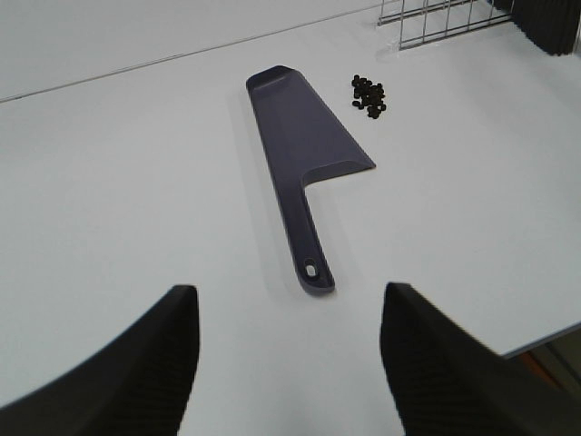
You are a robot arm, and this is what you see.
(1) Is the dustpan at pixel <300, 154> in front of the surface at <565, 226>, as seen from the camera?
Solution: No.
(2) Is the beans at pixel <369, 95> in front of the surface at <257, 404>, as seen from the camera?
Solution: No.
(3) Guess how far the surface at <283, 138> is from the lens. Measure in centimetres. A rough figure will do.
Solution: 55 cm.
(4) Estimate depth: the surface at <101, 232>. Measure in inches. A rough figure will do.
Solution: 19 in.
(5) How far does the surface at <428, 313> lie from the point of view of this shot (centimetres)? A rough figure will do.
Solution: 10 cm.
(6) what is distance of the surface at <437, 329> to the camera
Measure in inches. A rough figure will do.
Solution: 4 in.
